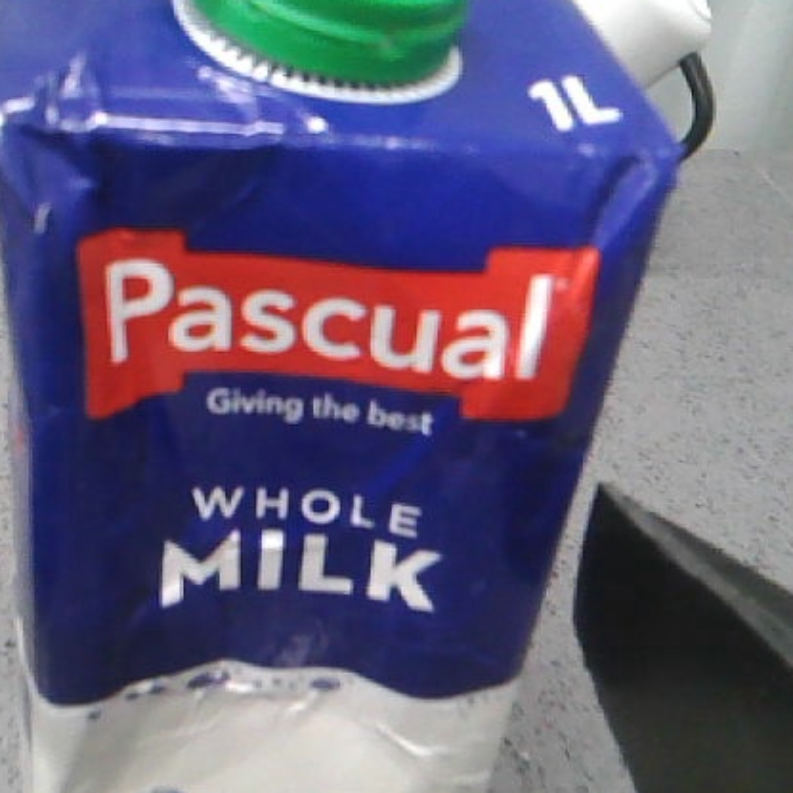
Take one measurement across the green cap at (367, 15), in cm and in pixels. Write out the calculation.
Real size: about 2.6 cm
Endpoints: (203, 15), (465, 15)
Apparent size = 465 - 203 = 262 px
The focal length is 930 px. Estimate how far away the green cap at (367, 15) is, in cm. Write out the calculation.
Distance from the camera = focal length * real size / apparent size = 930 * 2.6 / 262 = 9.2 cm
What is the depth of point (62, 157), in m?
0.09
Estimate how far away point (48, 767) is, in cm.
13.1
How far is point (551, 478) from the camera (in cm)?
11.1
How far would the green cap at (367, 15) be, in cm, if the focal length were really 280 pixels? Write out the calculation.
Distance from the camera = focal length * real size / apparent size = 280 * 2.6 / 262 = 2.8 cm
